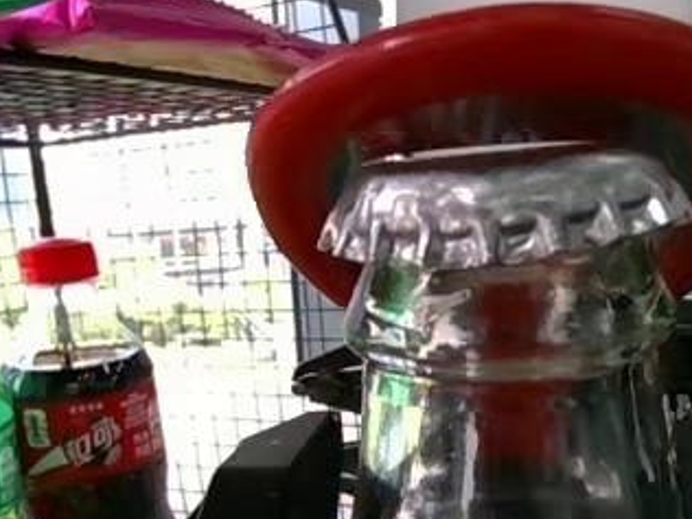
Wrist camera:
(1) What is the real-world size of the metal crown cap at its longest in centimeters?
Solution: My estimate is 3.3 centimetres.
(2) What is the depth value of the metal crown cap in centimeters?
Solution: It's about 7.3 centimetres away.
